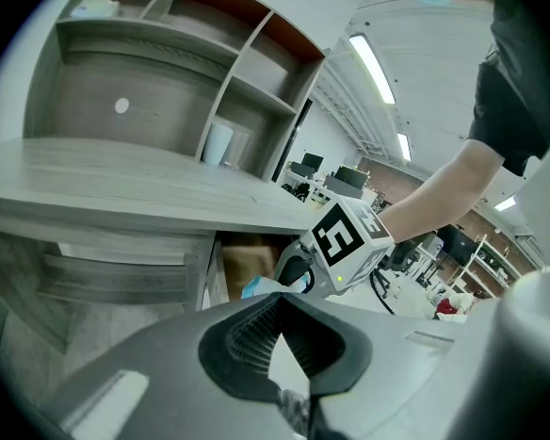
- Could you estimate how far the spot at pixel (300, 107) is from the camera?
[1] 69.4 cm [2] 43.5 cm
- 2
- Could you estimate how far the packet @ (258, 287) is from the camera?
[1] 29.4 cm [2] 14.4 cm [3] 20.5 cm
- 3
- Could you estimate how far the spot at pixel (271, 329) is from the camera?
[1] 8.8 cm [2] 5.6 cm [3] 3.6 cm [4] 2.3 cm
- 1
- Could you estimate how far the spot at pixel (210, 210) is from the camera?
[1] 39.3 cm [2] 10.9 cm [3] 16.7 cm [4] 25.6 cm
- 3
